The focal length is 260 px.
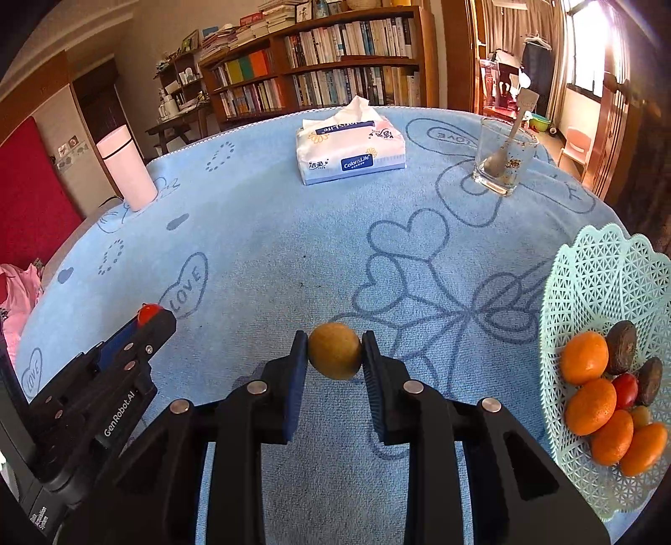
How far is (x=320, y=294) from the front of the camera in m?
0.194

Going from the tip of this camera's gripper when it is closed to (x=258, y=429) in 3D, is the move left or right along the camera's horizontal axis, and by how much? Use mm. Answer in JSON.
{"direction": "left", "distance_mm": 22}

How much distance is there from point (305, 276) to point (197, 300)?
103 mm

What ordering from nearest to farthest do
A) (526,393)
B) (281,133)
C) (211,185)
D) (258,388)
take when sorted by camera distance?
(258,388) → (526,393) → (211,185) → (281,133)

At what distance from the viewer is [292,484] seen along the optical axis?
113mm

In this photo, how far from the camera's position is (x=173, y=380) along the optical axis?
6.45 inches

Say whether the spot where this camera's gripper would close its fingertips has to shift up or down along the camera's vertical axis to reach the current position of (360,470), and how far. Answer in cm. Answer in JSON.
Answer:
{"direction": "down", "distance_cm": 7.4}

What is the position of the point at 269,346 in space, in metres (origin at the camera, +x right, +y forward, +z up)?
(-0.044, 0.174, -0.051)

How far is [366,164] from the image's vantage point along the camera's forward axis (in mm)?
276

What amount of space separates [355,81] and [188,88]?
1.783m

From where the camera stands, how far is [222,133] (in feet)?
1.388

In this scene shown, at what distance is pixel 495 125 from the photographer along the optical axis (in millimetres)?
222

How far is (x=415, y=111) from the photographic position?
0.355m

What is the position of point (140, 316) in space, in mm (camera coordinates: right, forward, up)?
(-134, 143, -30)

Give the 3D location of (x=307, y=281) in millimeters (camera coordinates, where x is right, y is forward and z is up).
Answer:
(-20, 204, -6)

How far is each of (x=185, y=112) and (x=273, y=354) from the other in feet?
6.923

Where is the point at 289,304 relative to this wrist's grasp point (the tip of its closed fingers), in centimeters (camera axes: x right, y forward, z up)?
(-3.4, 6.5, 1.4)

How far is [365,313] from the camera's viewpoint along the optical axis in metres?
0.179

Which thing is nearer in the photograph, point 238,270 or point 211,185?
point 238,270

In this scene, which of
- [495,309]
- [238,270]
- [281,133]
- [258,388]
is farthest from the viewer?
[281,133]

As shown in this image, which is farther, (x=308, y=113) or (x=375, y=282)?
(x=308, y=113)

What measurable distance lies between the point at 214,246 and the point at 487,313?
0.257 m

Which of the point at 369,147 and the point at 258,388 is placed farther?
the point at 369,147

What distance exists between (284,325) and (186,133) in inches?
126.69

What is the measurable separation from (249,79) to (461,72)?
132.2 centimetres

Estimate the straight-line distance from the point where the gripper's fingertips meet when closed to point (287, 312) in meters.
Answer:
0.070

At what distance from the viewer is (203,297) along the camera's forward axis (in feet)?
0.693
